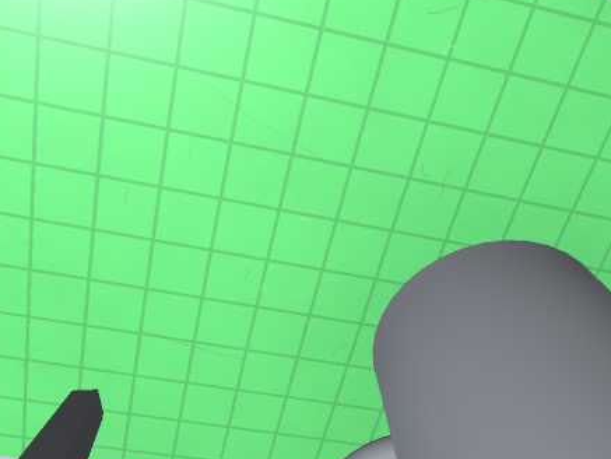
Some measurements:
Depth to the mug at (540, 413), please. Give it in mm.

Approximately 106 millimeters.

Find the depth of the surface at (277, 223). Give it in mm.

Approximately 153 millimeters.

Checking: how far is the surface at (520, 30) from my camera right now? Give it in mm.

Approximately 132 millimeters.

